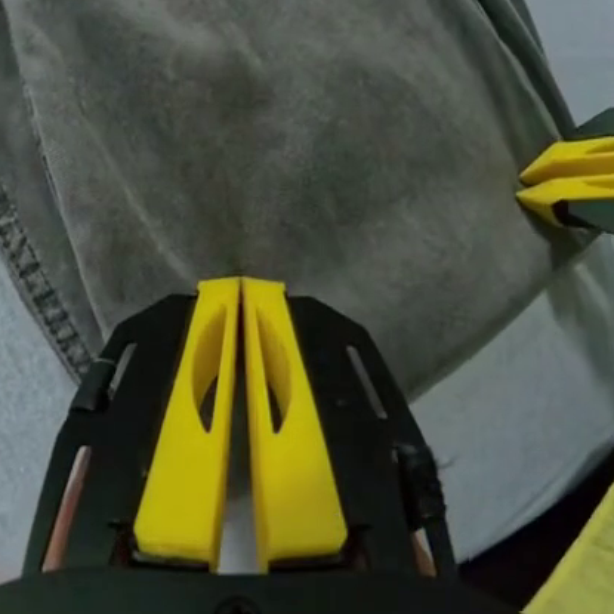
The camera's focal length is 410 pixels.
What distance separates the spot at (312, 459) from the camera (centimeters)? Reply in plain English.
The depth of the spot at (312, 459) is 7.5cm.
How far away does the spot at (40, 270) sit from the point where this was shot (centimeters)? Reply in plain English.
Relative to the camera, the spot at (40, 270) sits at a depth of 14.9cm.
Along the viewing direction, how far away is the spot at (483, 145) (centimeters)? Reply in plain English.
In camera coordinates, the spot at (483, 145) has a depth of 24.4cm.
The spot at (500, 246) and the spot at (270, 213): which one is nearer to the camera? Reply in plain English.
In the depth comparison of the spot at (500, 246) and the spot at (270, 213), the closer one is the spot at (270, 213).
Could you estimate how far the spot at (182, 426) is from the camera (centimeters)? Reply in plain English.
Measured from the camera, the spot at (182, 426) is 7.6cm away.
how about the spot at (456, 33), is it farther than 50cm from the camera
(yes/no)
no
